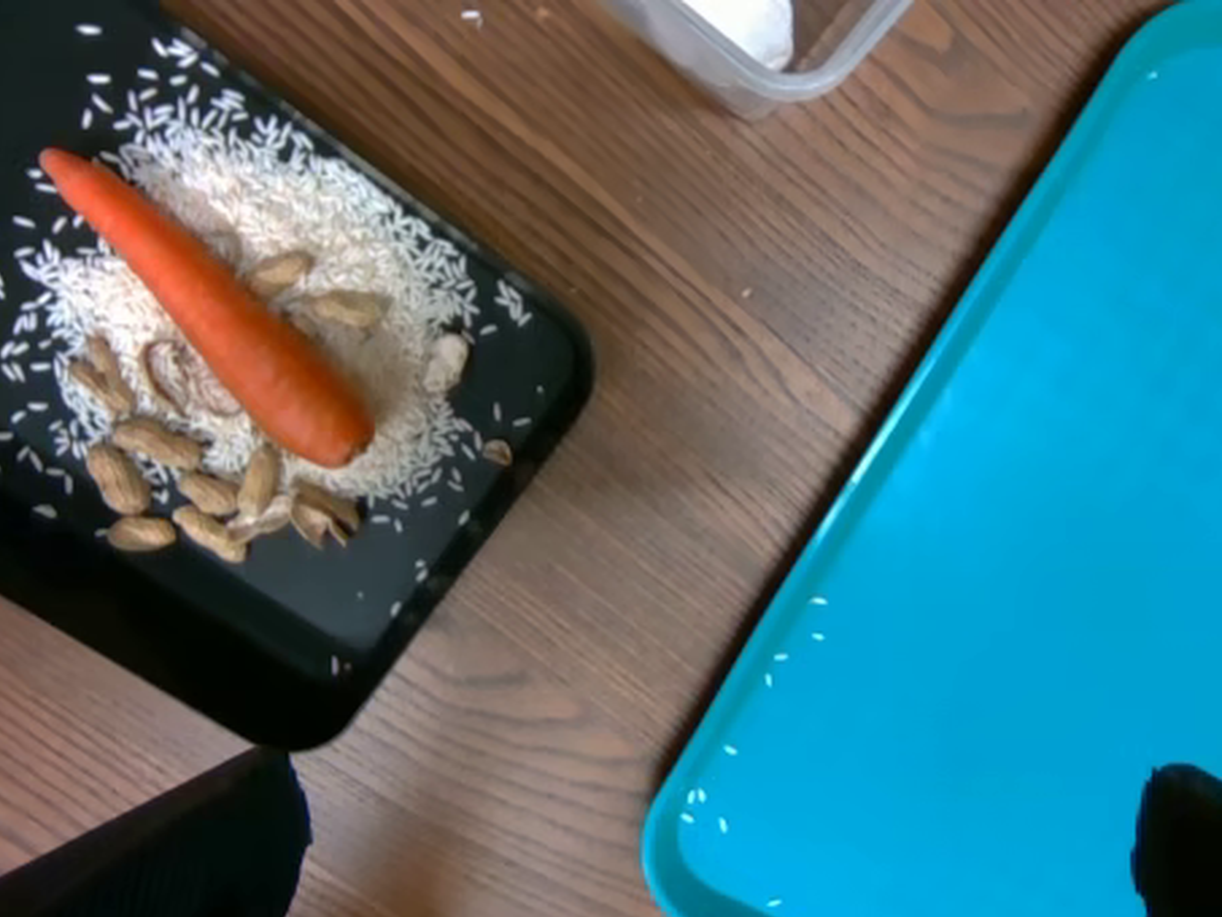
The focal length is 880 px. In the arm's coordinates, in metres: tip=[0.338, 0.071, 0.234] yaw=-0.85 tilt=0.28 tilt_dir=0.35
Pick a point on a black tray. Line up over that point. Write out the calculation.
Black tray: pixel (268, 637)
Going straight down, the gripper lands at: (659, 452)
Error right in the image ~ -0.148 m
Error up in the image ~ -0.070 m
Image right, in the arm's axes = (cos(yaw), sin(yaw)) = (cos(-0.85), sin(-0.85)) = (0.660, -0.751)
Image up, in the arm's axes = (-sin(yaw), cos(yaw)) = (0.751, 0.660)
Move = error right * image right + error up * image up = -0.148 * (0.660, -0.751) + (-0.070) * (0.751, 0.660) = (-0.150, 0.065) m
Target = tip + move = (0.338, 0.071) + (-0.150, 0.065) = (0.188, 0.136) m
Distance to move = sqrt((-0.150)**2 + 0.065**2) = 0.163 m
Lined up to begin with (within 0.02 m)? 0.163 >= 0.02, so no
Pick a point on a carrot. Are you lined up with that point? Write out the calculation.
Carrot: pixel (273, 373)
Going straight down, the gripper lands at: (659, 452)
Error right in the image ~ -0.123 m
Error up in the image ~ 0.032 m
Image right, in the arm's axes = (cos(yaw), sin(yaw)) = (cos(-0.85), sin(-0.85)) = (0.660, -0.751)
Image up, in the arm's axes = (-sin(yaw), cos(yaw)) = (0.751, 0.660)
Move = error right * image right + error up * image up = -0.123 * (0.660, -0.751) + 0.032 * (0.751, 0.660) = (-0.057, 0.113) m
Target = tip + move = (0.338, 0.071) + (-0.057, 0.113) = (0.281, 0.184) m
Distance to move = sqrt((-0.057)**2 + 0.113**2) = 0.127 m
Lined up (within 0.02 m)? 0.127 >= 0.02, so no
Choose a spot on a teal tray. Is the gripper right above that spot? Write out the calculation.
Teal tray: pixel (1107, 592)
Going straight down, the gripper lands at: (659, 452)
Error right in the image ~ 0.179 m
Error up in the image ~ -0.058 m
Image right, in the arm's axes = (cos(yaw), sin(yaw)) = (cos(-0.85), sin(-0.85)) = (0.660, -0.751)
Image up, in the arm's axes = (-sin(yaw), cos(yaw)) = (0.751, 0.660)
Move = error right * image right + error up * image up = 0.179 * (0.660, -0.751) + (-0.058) * (0.751, 0.660) = (0.075, -0.173) m
Target = tip + move = (0.338, 0.071) + (0.075, -0.173) = (0.413, -0.102) m
Distance to move = sqrt(0.075**2 + (-0.173)**2) = 0.189 m
Lined up (within 0.02 m)? 0.189 >= 0.02, so no
